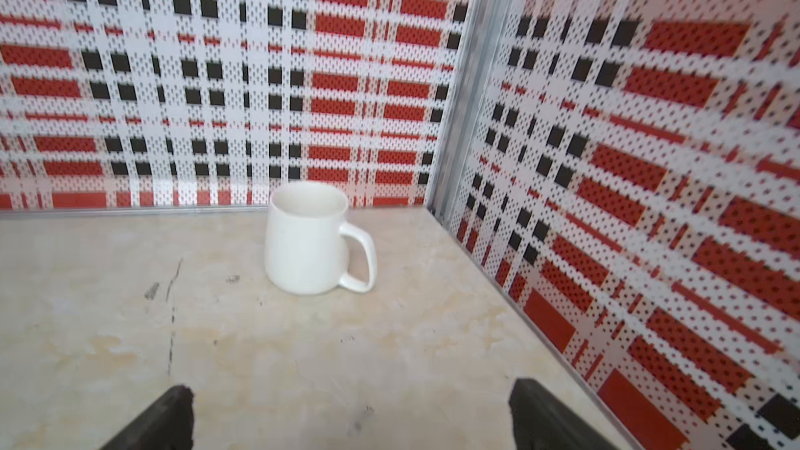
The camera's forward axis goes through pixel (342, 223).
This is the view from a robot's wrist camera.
> Determine the vector, in inches, from the camera's origin to the white mug, with components along x right, y down, z forward.
(-1.6, 0.1, 12.0)
> Relative to the gripper's fingertips, what are the x, y and z of the red segment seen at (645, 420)? Camera axes x right, y down, z forward; units inches.
(10.5, 4.6, 8.0)
